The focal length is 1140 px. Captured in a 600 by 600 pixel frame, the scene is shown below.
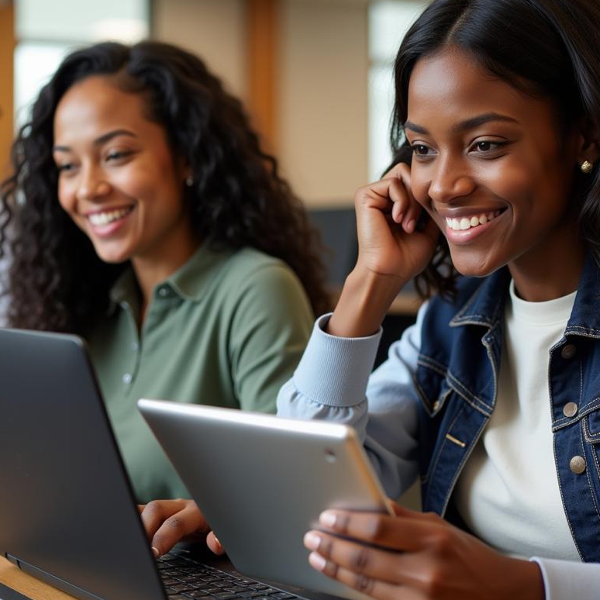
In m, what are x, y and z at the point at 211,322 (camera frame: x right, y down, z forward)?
(-0.13, 0.03, 1.70)

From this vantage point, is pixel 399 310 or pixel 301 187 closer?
pixel 399 310

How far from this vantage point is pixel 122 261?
1.89 metres

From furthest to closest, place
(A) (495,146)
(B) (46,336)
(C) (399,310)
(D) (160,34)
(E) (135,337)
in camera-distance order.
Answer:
(D) (160,34), (C) (399,310), (E) (135,337), (A) (495,146), (B) (46,336)

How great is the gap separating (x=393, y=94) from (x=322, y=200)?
725 centimetres

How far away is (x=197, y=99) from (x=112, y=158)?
0.56 ft

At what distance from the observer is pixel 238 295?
1.69m

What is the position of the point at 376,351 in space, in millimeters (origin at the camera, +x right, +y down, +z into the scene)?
(80, 54, 1200)

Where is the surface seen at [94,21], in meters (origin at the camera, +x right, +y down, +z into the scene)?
(-1.39, -1.89, 7.72)

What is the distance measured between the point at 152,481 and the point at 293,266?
457mm

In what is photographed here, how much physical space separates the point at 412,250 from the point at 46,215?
87 centimetres

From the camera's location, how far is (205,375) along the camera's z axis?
1.69 meters

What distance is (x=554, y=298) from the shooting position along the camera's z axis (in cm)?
121

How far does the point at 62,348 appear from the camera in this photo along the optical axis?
2.72ft

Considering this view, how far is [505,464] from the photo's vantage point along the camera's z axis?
1176mm

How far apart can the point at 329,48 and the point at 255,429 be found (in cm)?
795

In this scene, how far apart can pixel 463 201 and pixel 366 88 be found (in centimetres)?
768

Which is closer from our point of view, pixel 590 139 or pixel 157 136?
pixel 590 139

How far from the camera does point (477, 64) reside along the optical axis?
3.60 ft

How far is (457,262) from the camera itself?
1.17 m

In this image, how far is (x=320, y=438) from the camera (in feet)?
2.48

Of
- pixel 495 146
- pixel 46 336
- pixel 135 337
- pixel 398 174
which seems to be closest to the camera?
pixel 46 336
